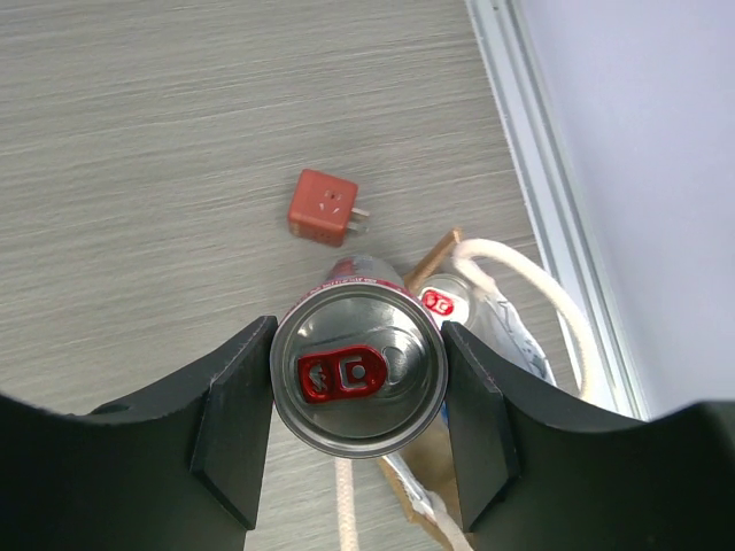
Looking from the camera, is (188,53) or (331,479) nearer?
(331,479)

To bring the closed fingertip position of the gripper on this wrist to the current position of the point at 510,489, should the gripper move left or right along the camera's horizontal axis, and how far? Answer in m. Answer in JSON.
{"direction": "right", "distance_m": 0.027}

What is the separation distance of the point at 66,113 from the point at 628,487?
1.934 ft

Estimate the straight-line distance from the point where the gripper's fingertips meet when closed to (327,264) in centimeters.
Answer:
33.1

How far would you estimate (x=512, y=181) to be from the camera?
1.700 ft

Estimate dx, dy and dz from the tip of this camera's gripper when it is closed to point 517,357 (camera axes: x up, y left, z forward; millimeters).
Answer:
(-47, -120, 205)

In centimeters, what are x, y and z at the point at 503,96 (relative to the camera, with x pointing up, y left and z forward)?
(21.6, -16.3, 54.2)

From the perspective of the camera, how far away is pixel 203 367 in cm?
9.7

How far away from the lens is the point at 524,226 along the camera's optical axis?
50.9 cm

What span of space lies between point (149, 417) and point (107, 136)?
0.510 meters

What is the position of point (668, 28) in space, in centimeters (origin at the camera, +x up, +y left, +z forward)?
(22.2, -27.0, 40.1)

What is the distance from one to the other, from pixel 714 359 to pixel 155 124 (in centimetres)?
62.0

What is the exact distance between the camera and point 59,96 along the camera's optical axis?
1.573 feet

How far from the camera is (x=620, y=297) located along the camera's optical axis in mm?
533

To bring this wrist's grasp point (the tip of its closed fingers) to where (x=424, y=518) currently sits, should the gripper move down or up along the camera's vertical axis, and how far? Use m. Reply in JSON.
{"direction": "down", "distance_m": 0.202}

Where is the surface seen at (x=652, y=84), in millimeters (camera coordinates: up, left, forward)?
(184, -274, 430)

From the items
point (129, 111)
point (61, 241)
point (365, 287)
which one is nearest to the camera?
point (365, 287)

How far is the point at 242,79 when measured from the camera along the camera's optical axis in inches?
19.95

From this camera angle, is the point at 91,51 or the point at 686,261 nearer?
the point at 686,261

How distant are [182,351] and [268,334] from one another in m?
0.355

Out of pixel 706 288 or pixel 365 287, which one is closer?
pixel 365 287

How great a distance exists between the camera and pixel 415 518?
0.429 meters

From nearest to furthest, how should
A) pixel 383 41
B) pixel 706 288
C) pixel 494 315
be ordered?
pixel 494 315 < pixel 706 288 < pixel 383 41

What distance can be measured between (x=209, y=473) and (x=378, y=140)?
0.471 m

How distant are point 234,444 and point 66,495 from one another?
5.0 cm

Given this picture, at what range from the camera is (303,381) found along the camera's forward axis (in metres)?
0.124

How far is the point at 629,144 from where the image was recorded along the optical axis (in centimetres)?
47.4
